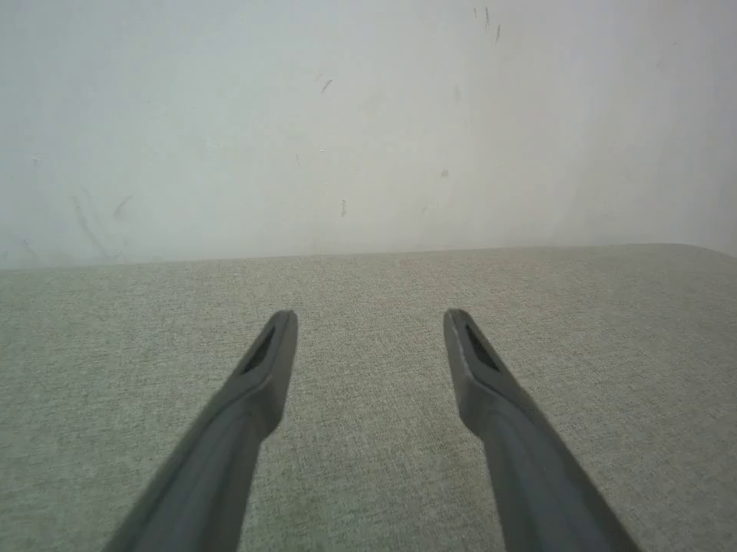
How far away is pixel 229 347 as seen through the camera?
0.204 m

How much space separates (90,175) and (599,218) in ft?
2.191

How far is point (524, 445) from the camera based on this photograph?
0.063 meters

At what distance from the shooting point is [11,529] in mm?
124

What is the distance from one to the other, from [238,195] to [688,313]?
41.5 centimetres

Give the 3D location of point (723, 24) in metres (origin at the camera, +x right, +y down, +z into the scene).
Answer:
(0.477, -0.339, 0.450)

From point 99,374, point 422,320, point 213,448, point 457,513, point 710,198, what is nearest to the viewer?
point 213,448

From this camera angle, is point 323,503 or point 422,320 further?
point 422,320

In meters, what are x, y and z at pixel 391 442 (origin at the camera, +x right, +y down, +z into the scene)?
(0.009, 0.069, 0.157)

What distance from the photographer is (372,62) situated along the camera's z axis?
37.1 centimetres

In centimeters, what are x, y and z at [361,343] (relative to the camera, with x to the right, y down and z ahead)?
(-0.4, 3.7, 21.0)

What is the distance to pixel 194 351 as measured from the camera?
0.200 m

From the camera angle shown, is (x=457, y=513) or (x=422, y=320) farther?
(x=422, y=320)

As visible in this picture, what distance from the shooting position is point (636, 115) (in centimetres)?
49.3

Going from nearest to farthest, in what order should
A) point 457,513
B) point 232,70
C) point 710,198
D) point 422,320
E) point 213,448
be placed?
point 213,448 < point 457,513 < point 422,320 < point 232,70 < point 710,198

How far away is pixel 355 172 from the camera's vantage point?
16.94 inches

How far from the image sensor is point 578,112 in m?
0.465

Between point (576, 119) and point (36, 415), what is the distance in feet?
1.902

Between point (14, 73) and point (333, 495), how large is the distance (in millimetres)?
408

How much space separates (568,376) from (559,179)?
1.332 ft

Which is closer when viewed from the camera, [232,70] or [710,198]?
[232,70]

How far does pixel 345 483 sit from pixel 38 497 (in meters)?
0.109

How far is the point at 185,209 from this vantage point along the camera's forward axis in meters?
0.403
